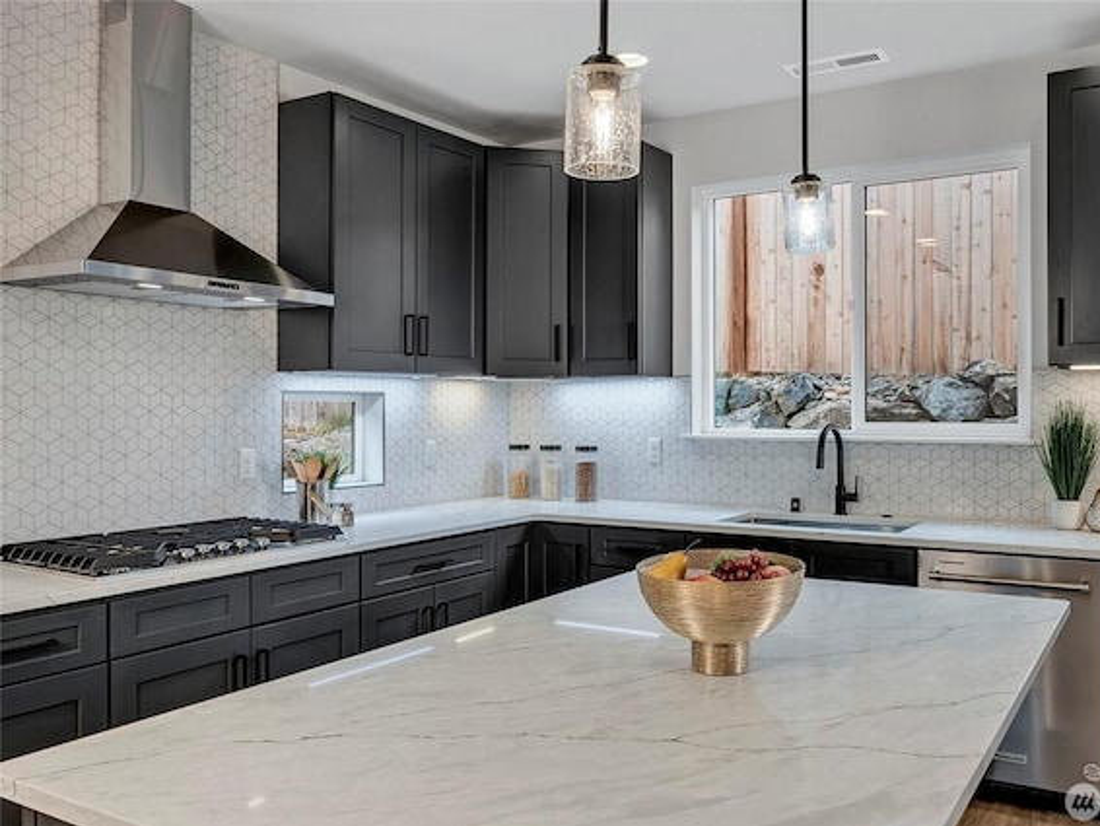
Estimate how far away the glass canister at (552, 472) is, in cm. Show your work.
Edges: (550, 444), (550, 500)
True size ≈ 28.2 cm
Size in the image = 500 - 444 = 56 px
Focal length ≈ 960 px
Distance = focal length · true size / size in the image = 960 · 28.2 / 56 = 483.4 cm
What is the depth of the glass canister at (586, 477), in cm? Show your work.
Edges: (586, 445), (585, 502)
True size ≈ 28.1 cm
Size in the image = √((586 - 585)² + (502 - 445)²) = 57 px
Distance = focal length · true size / size in the image = 960 · 28.1 / 57 = 473.3 cm
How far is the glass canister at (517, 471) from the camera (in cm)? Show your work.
Edges: (519, 443), (518, 499)
True size ≈ 29.2 cm
Size in the image = √((519 - 518)² + (499 - 443)²) = 56 px
Distance = focal length · true size / size in the image = 960 · 29.2 / 56 = 500.6 cm
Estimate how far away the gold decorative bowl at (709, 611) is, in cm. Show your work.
Edges: (636, 575), (805, 575)
True size ≈ 28.5 cm
Size in the image = 805 - 636 = 169 px
Distance = focal length · true size / size in the image = 960 · 28.5 / 169 = 161.9 cm
